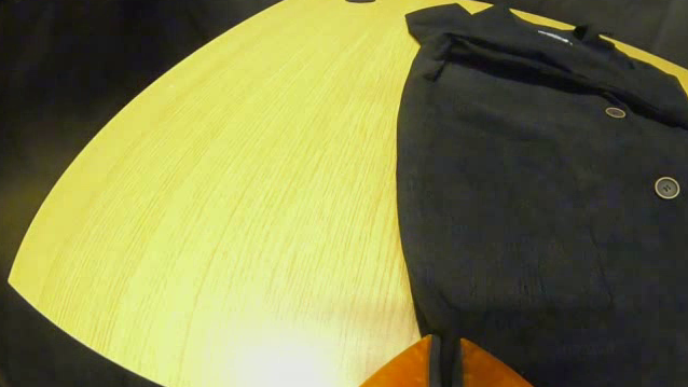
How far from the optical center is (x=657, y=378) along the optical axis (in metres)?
0.096

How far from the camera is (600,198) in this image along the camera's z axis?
0.185m

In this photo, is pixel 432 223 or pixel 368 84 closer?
pixel 432 223

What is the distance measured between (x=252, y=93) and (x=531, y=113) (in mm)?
243

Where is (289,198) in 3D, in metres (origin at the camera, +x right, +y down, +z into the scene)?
(-0.033, 0.003, 0.202)

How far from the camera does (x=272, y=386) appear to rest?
130mm

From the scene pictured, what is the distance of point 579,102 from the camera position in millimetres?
264

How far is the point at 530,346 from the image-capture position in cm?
12.9

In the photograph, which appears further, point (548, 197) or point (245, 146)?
point (245, 146)

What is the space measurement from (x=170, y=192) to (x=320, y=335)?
0.145m

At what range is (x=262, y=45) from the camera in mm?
367

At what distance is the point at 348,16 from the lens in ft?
1.432

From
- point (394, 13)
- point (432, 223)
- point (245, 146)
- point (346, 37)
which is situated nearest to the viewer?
point (432, 223)

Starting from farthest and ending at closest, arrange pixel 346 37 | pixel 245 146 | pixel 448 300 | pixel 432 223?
1. pixel 346 37
2. pixel 245 146
3. pixel 432 223
4. pixel 448 300

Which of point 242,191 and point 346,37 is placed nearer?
point 242,191

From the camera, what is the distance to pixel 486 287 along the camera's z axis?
154 mm

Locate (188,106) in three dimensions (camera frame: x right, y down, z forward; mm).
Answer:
(-149, -87, 282)

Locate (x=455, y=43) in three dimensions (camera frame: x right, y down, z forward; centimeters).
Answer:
(10.3, -17.7, 30.6)

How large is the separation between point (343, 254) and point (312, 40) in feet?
1.022

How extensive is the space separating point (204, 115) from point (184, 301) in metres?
0.176

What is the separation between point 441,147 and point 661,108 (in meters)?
0.277

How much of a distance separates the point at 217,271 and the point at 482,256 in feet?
0.468

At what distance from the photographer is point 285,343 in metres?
0.144
